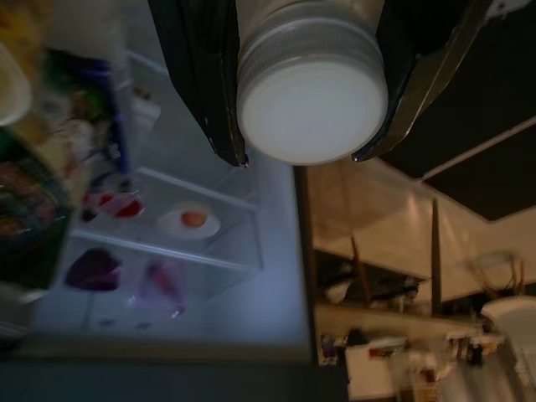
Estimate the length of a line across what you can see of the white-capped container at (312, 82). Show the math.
Actual span ≈ 3.0 cm
Endpoints: (239, 82), (384, 82)
Span in pixels = 384 - 239 = 145 px
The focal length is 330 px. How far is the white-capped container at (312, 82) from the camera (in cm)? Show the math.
Distance = focal length × actual span / span in pixels = 330 × 3.0 / 145 = 6.8 cm
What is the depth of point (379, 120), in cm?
7.4
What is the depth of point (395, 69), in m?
0.070
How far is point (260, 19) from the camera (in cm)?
6.9
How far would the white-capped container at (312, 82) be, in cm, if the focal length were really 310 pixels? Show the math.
Distance = focal length × actual span / span in pixels = 310 × 3.0 / 145 = 6.4 cm
